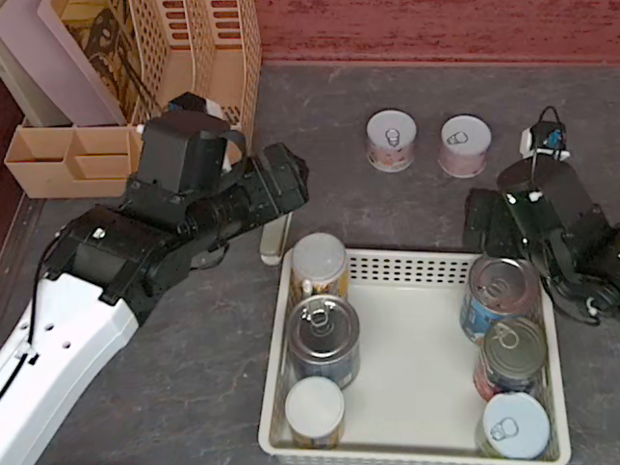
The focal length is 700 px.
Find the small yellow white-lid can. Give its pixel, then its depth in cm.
(314, 408), 78.9 cm
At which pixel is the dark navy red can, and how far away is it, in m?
(514, 357), 0.801 m
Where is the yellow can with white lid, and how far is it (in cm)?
(319, 260), 83.2 cm
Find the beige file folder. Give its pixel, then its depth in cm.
(32, 104), 99.1 cm
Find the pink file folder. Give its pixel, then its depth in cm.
(22, 24), 89.5 cm
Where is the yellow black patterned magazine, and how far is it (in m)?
(96, 0), 1.015 m
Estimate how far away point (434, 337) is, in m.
0.933
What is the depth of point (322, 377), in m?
0.806
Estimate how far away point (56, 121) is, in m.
1.018
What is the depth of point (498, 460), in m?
0.775
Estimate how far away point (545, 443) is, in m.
0.776
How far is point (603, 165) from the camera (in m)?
1.107
